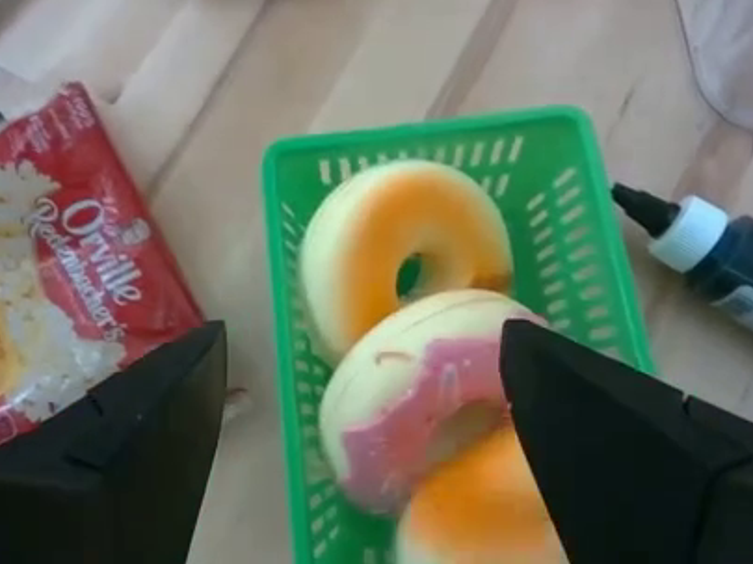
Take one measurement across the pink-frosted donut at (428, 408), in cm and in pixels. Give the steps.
Actual span ~ 6.9 cm
Edge pixels: (331, 463), (519, 305)
Apparent span = sqrt((519 - 331)**2 + (463 - 305)**2) = 246 px
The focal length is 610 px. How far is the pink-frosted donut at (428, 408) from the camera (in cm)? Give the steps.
Depth = focal length * actual span / apparent span = 610 * 6.9 / 246 = 17.1 cm
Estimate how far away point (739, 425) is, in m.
0.07
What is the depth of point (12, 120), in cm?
26.4
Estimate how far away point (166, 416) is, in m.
0.07
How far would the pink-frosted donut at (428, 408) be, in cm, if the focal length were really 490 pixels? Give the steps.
Depth = focal length * actual span / apparent span = 490 * 6.9 / 246 = 13.7 cm
